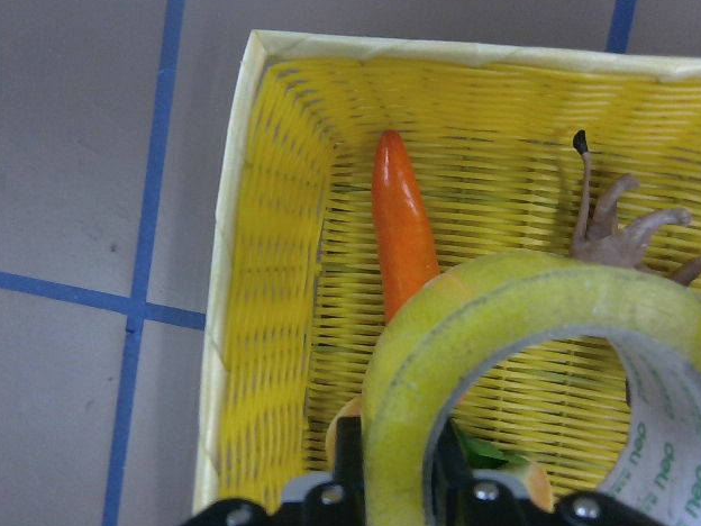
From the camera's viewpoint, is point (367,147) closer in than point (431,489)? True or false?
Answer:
false
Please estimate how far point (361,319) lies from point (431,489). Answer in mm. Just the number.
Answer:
153
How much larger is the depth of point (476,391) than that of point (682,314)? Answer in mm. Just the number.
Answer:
149
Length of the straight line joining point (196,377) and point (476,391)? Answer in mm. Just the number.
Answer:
159
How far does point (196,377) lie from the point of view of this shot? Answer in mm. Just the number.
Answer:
303
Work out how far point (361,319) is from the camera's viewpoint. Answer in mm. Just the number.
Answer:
281
